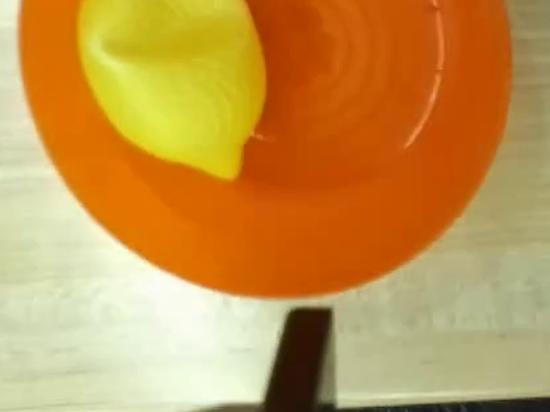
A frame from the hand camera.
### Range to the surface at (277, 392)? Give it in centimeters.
It's 12.8 cm away.

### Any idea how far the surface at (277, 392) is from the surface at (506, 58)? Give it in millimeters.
~141 mm

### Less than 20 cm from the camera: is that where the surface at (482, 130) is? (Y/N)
N

